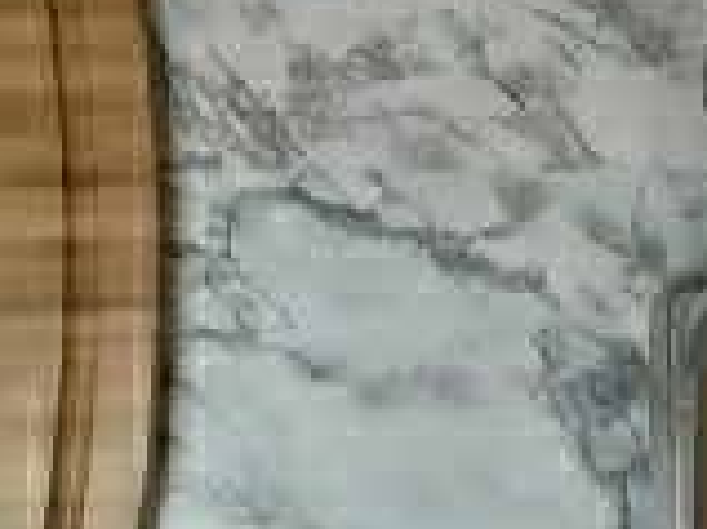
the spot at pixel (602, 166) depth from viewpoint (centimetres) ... 43
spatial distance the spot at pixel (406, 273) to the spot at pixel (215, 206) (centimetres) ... 6
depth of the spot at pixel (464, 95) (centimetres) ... 44
